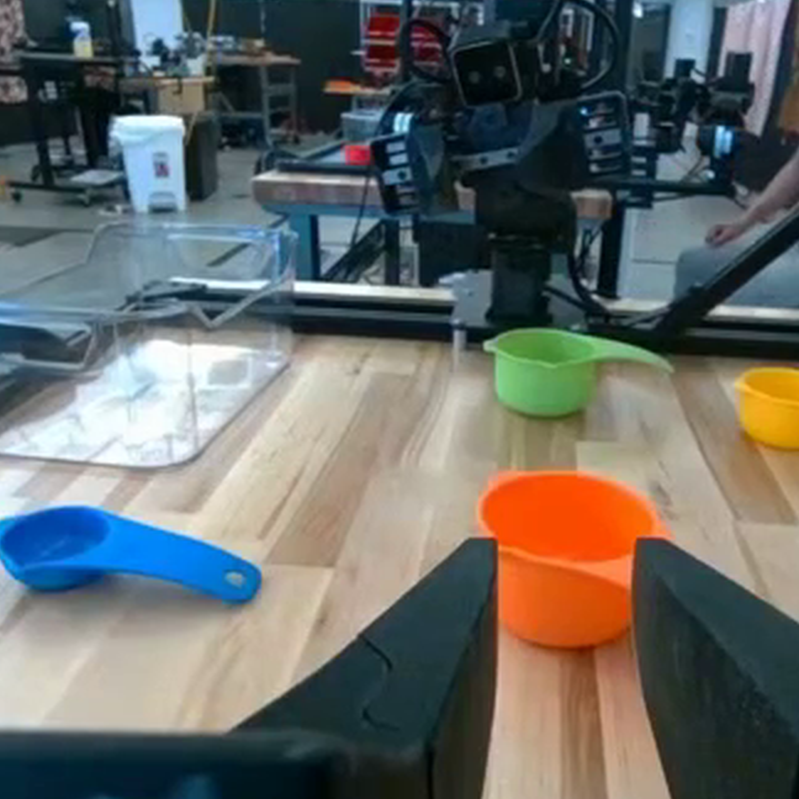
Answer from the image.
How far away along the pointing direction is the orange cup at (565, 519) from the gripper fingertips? Approximately 0.273 m.
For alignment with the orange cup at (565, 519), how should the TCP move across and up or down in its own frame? Right 0.021 m and down 0.122 m.
